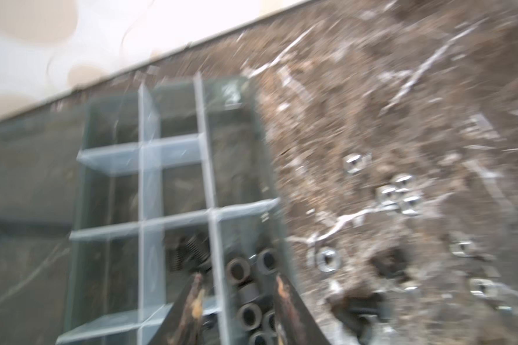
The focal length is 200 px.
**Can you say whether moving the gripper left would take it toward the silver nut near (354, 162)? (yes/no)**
No.

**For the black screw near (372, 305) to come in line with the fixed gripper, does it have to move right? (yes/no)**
No.

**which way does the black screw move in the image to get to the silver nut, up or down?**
up

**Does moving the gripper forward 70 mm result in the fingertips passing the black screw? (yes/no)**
Yes.

